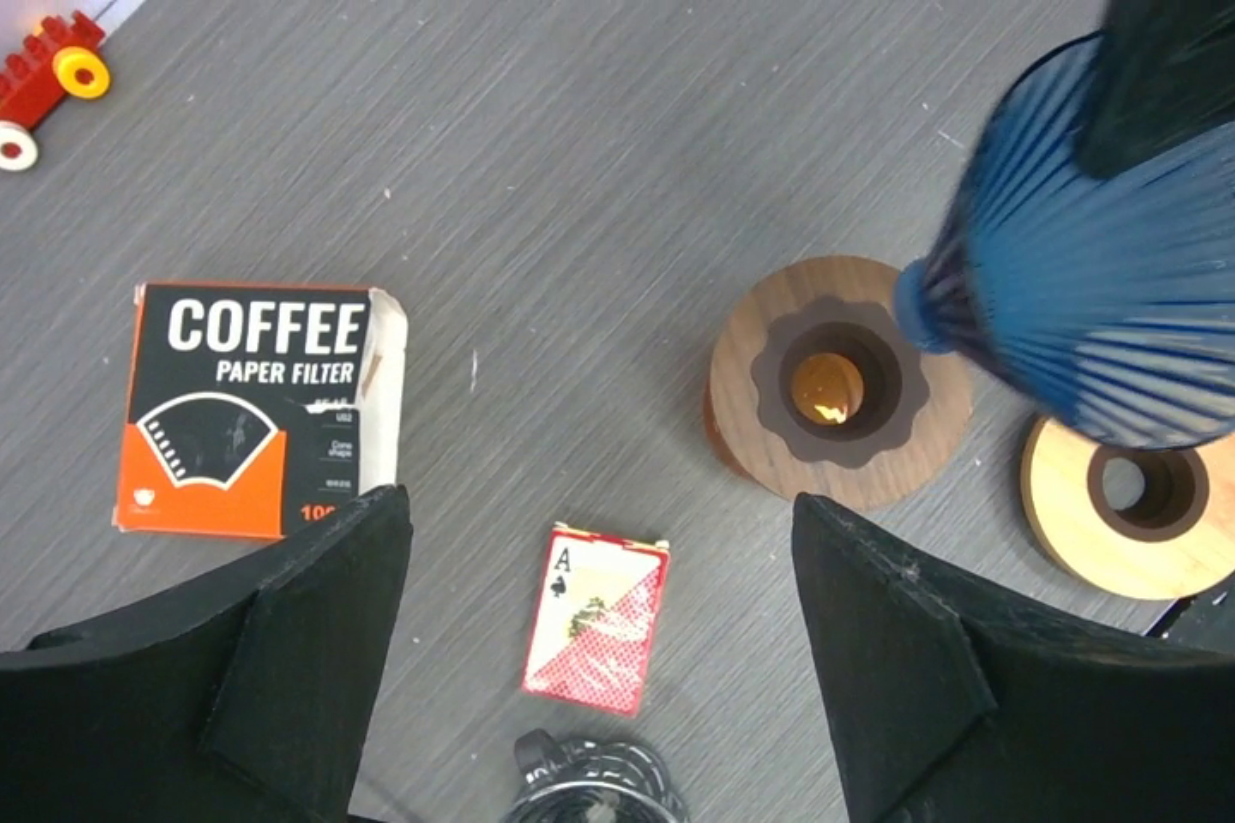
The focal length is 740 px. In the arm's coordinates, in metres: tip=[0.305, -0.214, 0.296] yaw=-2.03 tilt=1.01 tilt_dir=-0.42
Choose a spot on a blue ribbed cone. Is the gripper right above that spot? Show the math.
Blue ribbed cone: at (1122, 290)
Where the gripper would land: (638, 514)
Gap right in the picture ≈ 0.128 m
Gap up in the picture ≈ 0.052 m
Picture right, in the arm's axes = (cos(yaw), sin(yaw)) = (cos(-2.03), sin(-2.03)) = (-0.443, -0.896)
Picture up, in the arm's axes = (-sin(yaw), cos(yaw)) = (0.896, -0.443)
Move = gap right · picture right + gap up · picture up = 0.128 · (-0.443, -0.896) + 0.052 · (0.896, -0.443) = (-0.010, -0.138) m
Target = tip + move = (0.305, -0.214) + (-0.010, -0.138) = (0.295, -0.352) m
Distance to move = √((-0.010)² + (-0.138)²) = 0.138 m
Lined up (within 0.02 m)? 0.138 ≥ 0.02, so no
